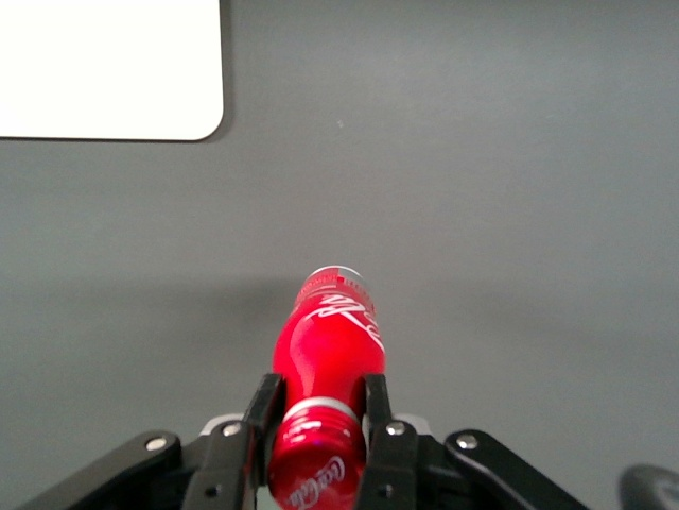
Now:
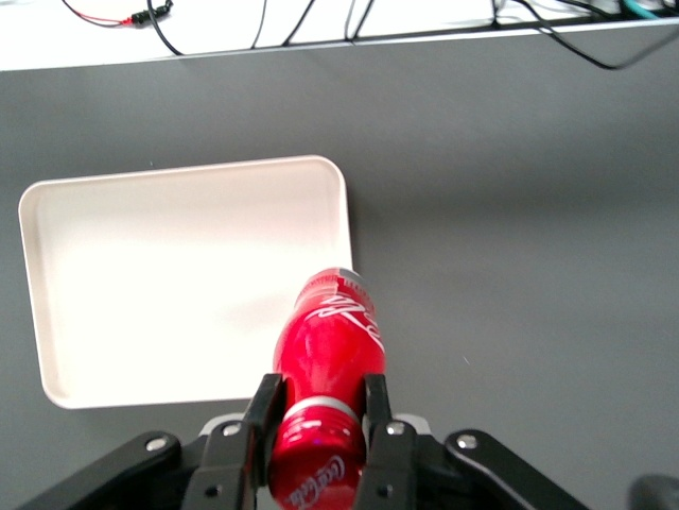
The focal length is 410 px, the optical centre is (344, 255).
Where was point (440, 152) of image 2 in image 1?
out of view
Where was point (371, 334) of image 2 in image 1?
moved
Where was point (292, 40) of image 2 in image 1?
out of view
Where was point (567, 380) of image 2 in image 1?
[458, 164]
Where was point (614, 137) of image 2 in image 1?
out of view
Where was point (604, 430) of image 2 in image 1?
[490, 225]
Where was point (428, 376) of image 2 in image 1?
[305, 142]
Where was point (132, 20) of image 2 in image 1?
out of view
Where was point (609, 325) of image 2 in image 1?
[511, 106]
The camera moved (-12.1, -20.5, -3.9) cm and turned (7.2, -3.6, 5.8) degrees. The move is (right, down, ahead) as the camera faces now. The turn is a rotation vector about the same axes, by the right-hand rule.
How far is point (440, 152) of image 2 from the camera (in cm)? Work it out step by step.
Match in image 1: out of view, so can't triangulate
Depth by eye ≈ 46.6 cm
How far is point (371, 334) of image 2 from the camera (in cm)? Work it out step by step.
Match in image 1: it moved, so can't triangulate
Depth by eye ≈ 17.3 cm
